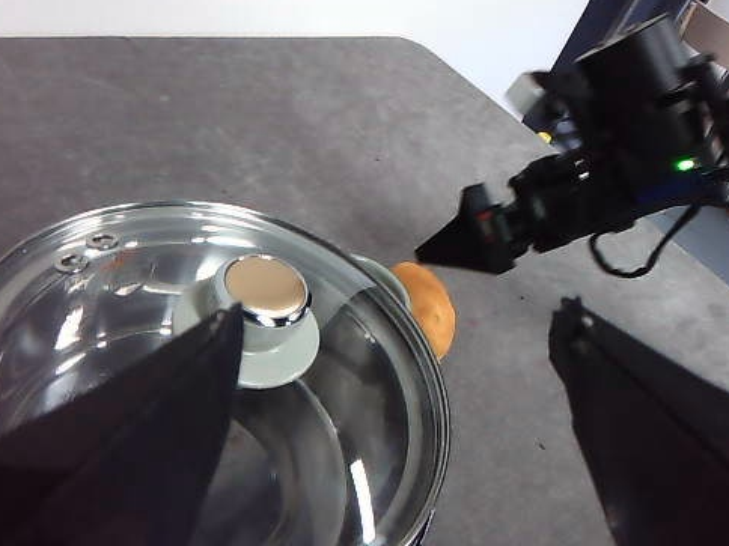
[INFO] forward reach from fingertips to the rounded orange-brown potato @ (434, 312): 34.6 centimetres.
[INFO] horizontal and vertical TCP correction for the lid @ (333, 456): Left 4.1 centimetres / down 23.6 centimetres.
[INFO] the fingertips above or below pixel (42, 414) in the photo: Above.
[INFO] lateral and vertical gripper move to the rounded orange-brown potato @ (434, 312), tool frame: Right 2.7 centimetres / down 20.5 centimetres.
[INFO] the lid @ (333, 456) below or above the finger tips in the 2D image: Below.
